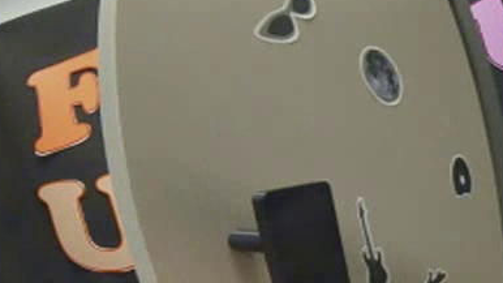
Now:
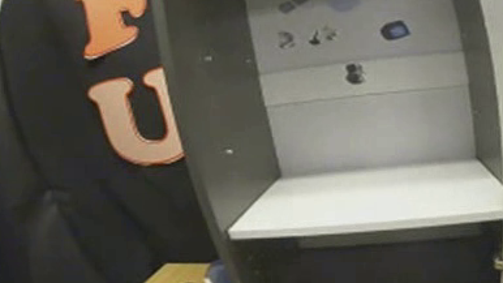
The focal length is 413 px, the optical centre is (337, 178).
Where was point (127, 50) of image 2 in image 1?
[79, 149]
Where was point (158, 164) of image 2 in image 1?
[111, 272]
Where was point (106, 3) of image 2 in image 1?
[59, 93]
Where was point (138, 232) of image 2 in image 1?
out of view
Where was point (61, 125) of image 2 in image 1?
[10, 221]
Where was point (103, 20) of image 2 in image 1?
[56, 112]
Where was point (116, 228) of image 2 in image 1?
out of view
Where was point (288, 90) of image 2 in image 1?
hidden
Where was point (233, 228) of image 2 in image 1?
out of view
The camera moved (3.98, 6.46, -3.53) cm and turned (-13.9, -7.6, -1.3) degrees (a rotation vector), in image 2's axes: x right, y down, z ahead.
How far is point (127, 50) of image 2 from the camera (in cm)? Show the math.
Same point in image 1: (79, 149)
Lens distortion: too large to triangulate
Depth ~ 100.4 cm
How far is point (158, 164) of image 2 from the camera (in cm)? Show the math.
Same point in image 1: (111, 272)
Lens distortion: too large to triangulate
Depth ~ 109.4 cm
